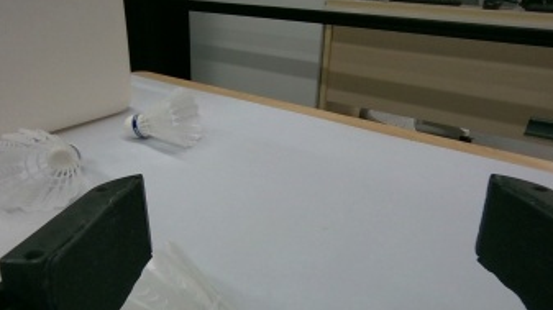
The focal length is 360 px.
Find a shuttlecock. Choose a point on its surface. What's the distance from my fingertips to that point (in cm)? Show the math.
Where the fingertips would meet: at (309, 186), depth ≈ 11.2 cm
Shuttlecock: at (35, 176), depth ≈ 28.0 cm
Forward = object depth - fingertip depth = 28.0 - 11.2 = 16.8 cm
Right of the fingertips ≈ -20.3 cm
Down from the fingertips ≈ 0.2 cm
Distance = sqrt(forward^2 + right^2 + down^2) = sqrt(16.8^2 + (-20.3)^2 + 0.2^2) = 26.4 cm
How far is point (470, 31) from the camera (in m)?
0.968
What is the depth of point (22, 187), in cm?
27.6
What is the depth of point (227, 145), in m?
0.394
